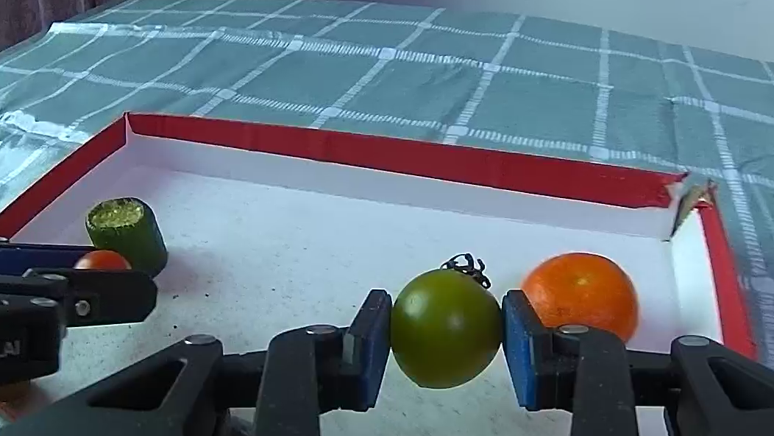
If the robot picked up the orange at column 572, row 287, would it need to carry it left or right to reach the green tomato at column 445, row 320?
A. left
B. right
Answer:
A
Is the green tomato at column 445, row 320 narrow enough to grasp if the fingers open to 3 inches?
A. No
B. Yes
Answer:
B
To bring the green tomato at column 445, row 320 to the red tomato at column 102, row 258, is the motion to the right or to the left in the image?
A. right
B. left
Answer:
B
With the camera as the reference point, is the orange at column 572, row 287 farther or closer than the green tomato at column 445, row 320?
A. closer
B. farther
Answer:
B
